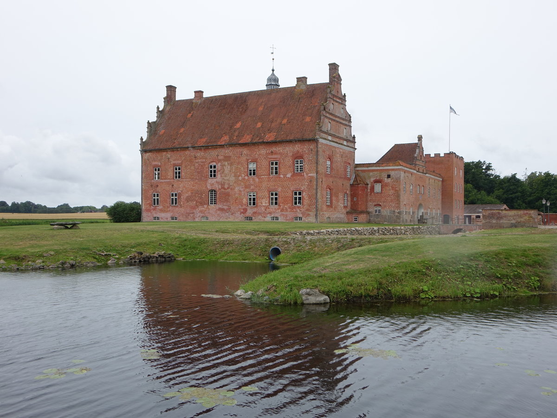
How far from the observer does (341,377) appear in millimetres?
8852

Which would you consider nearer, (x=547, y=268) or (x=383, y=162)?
(x=547, y=268)

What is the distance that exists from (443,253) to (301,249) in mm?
9984

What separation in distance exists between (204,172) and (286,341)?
143 ft

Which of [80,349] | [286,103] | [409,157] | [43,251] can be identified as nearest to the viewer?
[80,349]

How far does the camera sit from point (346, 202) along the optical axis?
172 feet

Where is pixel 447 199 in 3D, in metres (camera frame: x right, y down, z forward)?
(22.74, -1.28, 68.12)

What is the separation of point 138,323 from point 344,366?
5.83m

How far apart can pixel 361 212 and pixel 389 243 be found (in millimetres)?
28029

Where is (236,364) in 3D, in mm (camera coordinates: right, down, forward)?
(-793, 2898, 9461)

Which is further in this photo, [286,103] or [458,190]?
[458,190]

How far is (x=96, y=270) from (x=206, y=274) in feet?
19.1

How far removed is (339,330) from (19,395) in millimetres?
6853

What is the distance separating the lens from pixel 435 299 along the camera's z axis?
16016mm

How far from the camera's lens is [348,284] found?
52.4ft

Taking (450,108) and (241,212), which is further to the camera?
(450,108)

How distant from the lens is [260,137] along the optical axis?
50.0 meters

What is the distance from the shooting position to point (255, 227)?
3709cm

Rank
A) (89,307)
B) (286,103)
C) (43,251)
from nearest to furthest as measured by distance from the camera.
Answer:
1. (89,307)
2. (43,251)
3. (286,103)

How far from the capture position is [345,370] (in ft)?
30.2

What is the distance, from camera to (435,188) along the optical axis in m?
65.1

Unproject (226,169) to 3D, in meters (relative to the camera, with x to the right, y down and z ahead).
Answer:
(-5.37, -4.03, 52.09)

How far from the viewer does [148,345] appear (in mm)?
10750
